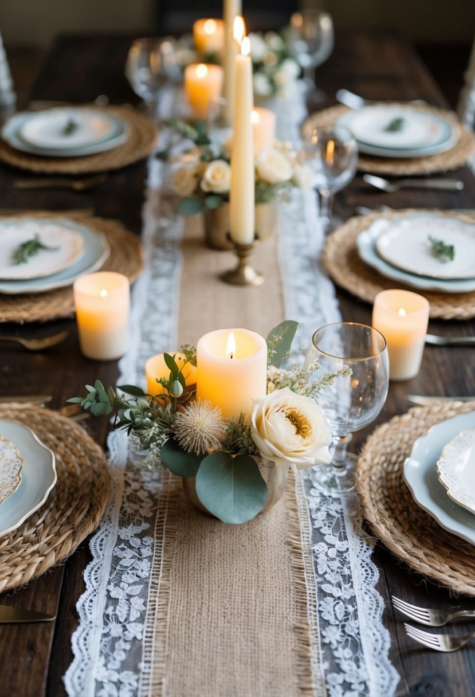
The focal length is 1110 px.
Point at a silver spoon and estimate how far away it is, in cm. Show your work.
Location: (412, 183)
Opposite edges: (362, 180), (462, 186)
Span in the image = √((462 - 362)² + (186 - 180)²) = 100 px
Real span ≈ 20.1 cm
Distance = focal length · real span / span in the image = 1110 · 20.1 / 100 = 223.1 cm
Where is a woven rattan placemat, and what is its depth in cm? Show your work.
Location: (404, 163)
Opposite edges: (301, 129), (468, 157)
Span in the image = √((468 - 301)² + (157 - 129)²) = 169 px
Real span ≈ 35.2 cm
Distance = focal length · real span / span in the image = 1110 · 35.2 / 169 = 231.2 cm
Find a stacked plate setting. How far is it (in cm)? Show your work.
Location: (399, 130)
Opposite edges: (336, 122), (458, 137)
Span in the image = √((458 - 336)² + (137 - 122)²) = 123 px
Real span ≈ 26.2 cm
Distance = focal length · real span / span in the image = 1110 · 26.2 / 123 = 236.4 cm
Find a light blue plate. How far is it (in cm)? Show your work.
Location: (407, 152)
Opposite edges: (338, 125), (456, 141)
Span in the image = √((456 - 338)² + (141 - 125)²) = 119 px
Real span ≈ 24.9 cm
Distance = focal length · real span / span in the image = 1110 · 24.9 / 119 = 232.3 cm
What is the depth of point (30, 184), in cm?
225.0
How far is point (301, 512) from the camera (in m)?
1.55
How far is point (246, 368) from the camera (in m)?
1.46
